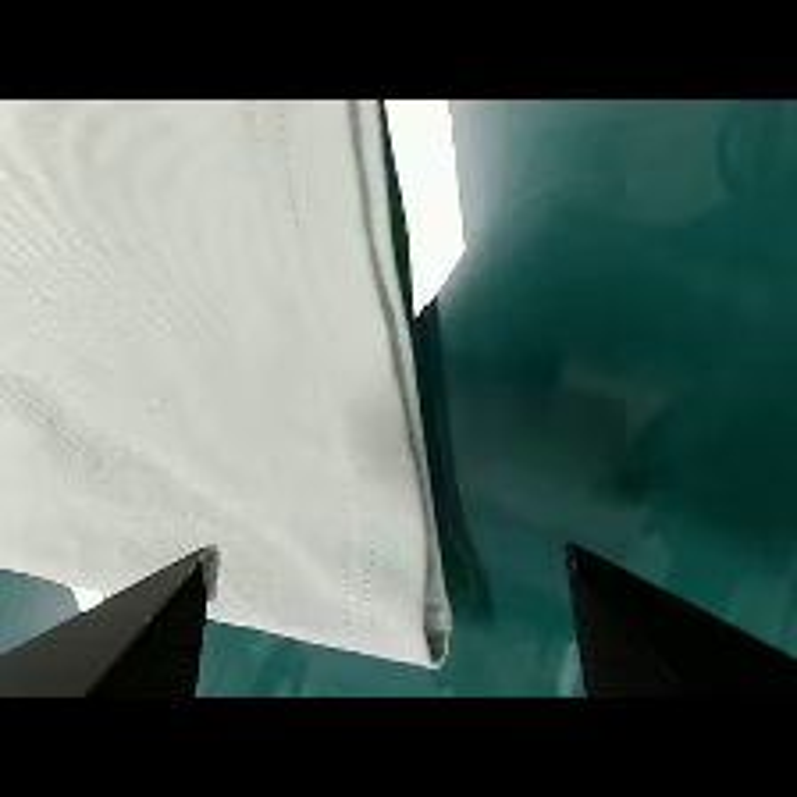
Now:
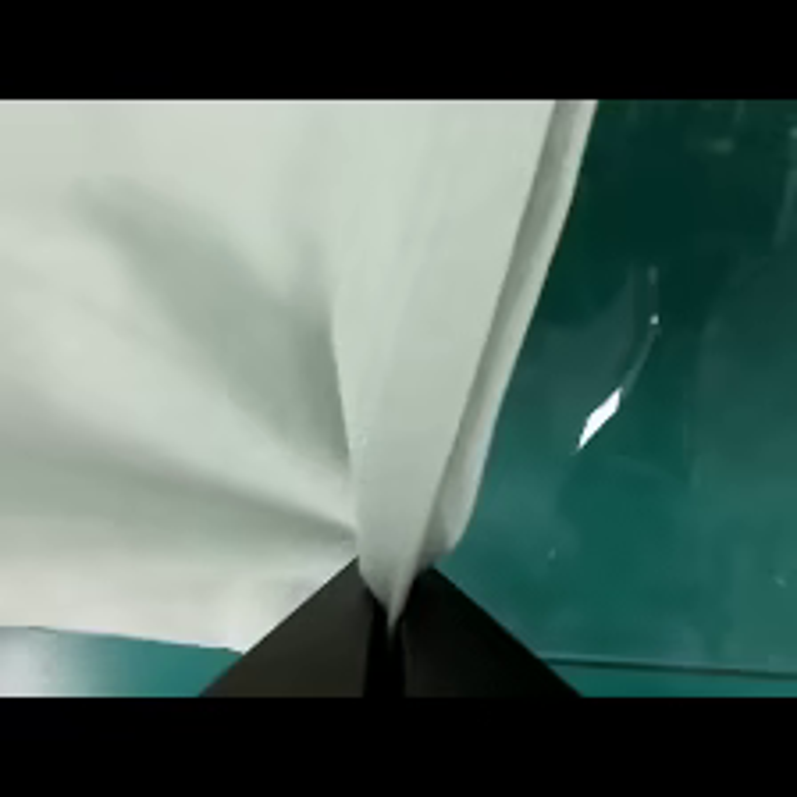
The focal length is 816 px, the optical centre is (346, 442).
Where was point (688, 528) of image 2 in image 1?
out of view
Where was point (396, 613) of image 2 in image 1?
on the gripper
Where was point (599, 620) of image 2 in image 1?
out of view
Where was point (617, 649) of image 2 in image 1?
out of view
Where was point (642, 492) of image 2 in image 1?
out of view
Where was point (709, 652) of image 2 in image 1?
out of view
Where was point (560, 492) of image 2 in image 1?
out of view
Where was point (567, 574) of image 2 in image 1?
out of view
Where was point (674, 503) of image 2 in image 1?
out of view
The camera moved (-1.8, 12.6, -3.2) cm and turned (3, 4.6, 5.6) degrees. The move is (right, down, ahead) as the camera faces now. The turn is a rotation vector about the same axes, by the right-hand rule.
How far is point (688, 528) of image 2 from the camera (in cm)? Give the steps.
In image 1: out of view, so can't triangulate
Estimated depth ≈ 25.9 cm
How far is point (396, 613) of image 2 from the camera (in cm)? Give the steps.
In image 1: it moves with the camera, so can't triangulate
Estimated depth ≈ 13.3 cm
